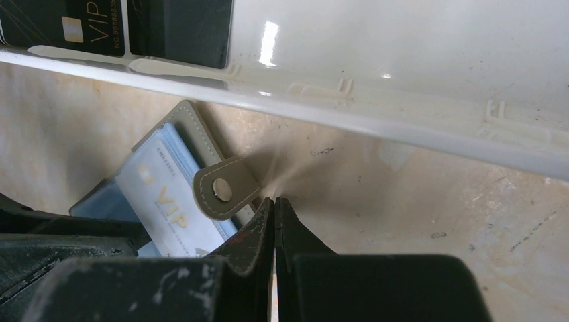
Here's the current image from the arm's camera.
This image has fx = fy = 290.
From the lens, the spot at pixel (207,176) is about 0.128 m away.
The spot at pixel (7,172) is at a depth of 0.263 m.
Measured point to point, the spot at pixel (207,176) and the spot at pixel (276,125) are 0.042 m apart.
